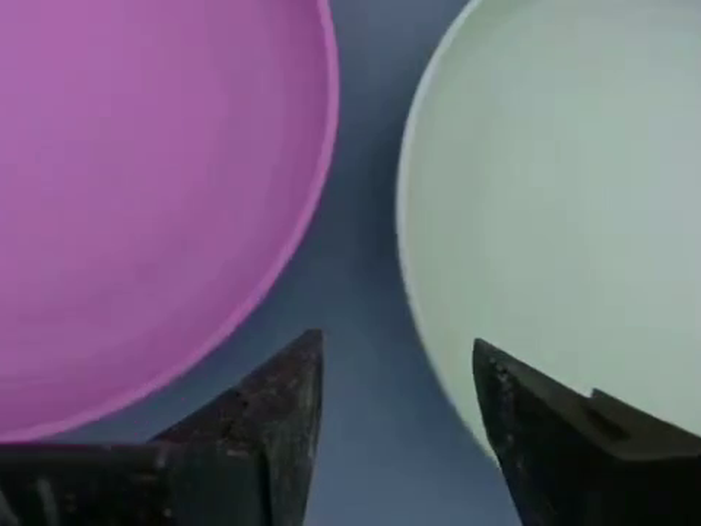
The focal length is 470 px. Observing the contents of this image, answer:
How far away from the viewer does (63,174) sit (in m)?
0.143

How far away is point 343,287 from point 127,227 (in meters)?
0.069

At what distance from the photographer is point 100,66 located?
0.148 metres

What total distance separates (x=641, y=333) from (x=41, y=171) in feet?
0.652

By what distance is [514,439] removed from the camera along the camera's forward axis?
8.4 cm

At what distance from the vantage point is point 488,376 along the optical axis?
0.312 feet

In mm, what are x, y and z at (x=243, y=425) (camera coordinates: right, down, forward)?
(-14, 22, 63)

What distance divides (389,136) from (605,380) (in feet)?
0.351

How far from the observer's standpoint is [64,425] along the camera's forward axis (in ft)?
0.384

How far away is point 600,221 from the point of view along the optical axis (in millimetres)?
161

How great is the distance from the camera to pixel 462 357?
139mm

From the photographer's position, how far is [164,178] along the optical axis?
0.146m

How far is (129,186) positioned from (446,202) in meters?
0.097

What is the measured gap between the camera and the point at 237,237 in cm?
14.2

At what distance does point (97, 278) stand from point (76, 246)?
0.012m

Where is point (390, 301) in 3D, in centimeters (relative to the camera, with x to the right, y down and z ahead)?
(1.3, 1.3, 15.5)

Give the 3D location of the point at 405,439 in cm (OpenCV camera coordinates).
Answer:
(1.8, 5.6, 15.1)

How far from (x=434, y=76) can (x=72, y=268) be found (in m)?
0.120
